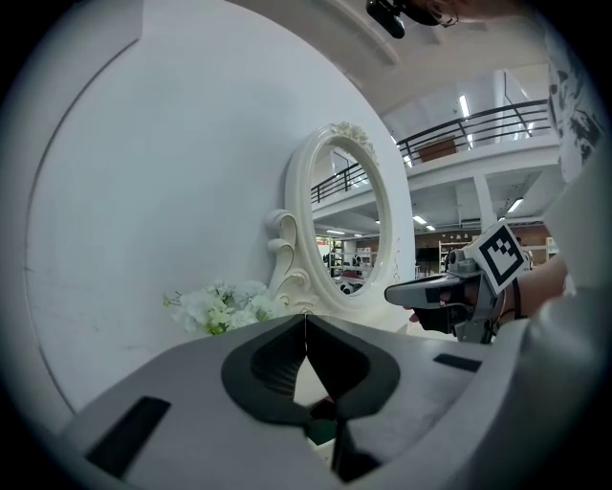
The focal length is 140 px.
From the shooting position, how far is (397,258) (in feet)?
2.07

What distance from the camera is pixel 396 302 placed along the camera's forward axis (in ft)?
0.56

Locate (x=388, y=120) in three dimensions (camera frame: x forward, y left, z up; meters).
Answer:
(3.052, -2.425, 3.624)

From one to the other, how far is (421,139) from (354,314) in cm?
407.6

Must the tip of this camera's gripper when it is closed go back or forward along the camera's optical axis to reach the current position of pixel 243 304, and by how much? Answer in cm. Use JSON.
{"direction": "forward", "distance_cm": 7.7}

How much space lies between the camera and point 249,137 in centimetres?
30.5

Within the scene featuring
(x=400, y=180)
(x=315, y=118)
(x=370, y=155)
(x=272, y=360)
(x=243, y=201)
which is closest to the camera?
(x=272, y=360)

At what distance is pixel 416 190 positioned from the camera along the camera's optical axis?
98.53 inches

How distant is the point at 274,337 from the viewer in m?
0.07

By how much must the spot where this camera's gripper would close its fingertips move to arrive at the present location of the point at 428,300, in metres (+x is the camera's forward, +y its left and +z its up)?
(0.032, -0.147, -0.015)

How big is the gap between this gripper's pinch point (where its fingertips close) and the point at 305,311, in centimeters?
21.8

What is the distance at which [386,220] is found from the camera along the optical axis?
61.7 centimetres

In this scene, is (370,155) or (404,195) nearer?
(370,155)

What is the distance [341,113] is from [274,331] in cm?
83.1

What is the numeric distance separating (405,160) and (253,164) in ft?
12.68

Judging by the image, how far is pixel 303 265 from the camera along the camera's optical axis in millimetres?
324

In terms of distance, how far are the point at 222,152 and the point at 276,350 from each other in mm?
379

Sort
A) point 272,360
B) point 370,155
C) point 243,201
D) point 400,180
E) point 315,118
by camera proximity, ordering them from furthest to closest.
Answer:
1. point 400,180
2. point 370,155
3. point 315,118
4. point 243,201
5. point 272,360

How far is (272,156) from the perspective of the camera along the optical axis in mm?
341

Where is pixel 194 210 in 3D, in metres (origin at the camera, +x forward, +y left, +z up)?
(0.245, 0.221, 0.070)

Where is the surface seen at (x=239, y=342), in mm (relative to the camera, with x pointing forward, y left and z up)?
(65, 35, -52)

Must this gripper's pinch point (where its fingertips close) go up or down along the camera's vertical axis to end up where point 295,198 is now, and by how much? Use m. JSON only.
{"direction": "up", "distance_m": 0.159}

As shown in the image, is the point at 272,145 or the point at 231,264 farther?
the point at 272,145

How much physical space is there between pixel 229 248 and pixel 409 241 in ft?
3.65

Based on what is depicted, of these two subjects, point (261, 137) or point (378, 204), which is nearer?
point (261, 137)

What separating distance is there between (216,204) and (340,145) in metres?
0.48

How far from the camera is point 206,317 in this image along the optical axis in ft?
0.48
